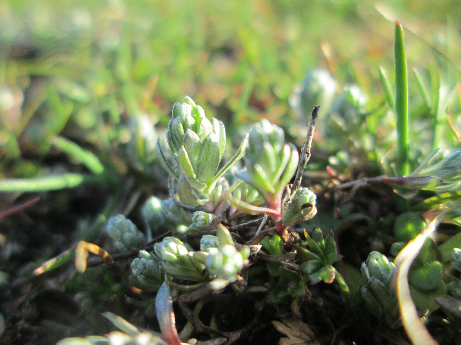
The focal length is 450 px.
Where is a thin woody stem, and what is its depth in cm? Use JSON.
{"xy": [304, 152], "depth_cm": 7.4}
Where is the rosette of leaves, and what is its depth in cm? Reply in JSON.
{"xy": [268, 169], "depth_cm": 6.8}
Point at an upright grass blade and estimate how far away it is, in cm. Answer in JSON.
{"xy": [402, 102], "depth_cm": 8.0}
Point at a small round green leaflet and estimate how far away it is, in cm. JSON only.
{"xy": [408, 226], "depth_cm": 8.1}
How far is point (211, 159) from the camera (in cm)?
7.3
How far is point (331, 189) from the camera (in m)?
0.091
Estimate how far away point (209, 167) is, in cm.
7.4
